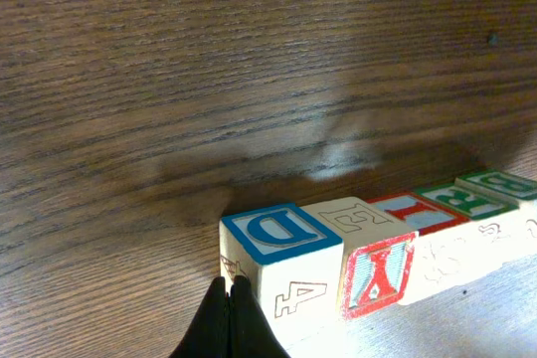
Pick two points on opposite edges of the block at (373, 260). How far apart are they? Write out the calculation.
Actual size ≈ 4.0 cm
Edges: (350, 196), (389, 303)
Size in the image = √((389 - 350)² + (303 - 196)²) = 114 px
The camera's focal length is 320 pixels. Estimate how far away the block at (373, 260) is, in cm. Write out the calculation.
Depth = focal length × actual size / size in the image = 320 × 4.0 / 114 = 11.2 cm
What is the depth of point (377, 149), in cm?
12.9
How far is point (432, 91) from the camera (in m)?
0.130
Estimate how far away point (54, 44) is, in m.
0.077
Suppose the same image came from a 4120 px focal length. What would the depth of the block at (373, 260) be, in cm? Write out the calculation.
Depth = focal length × actual size / size in the image = 4120 × 4.0 / 114 = 144.6 cm
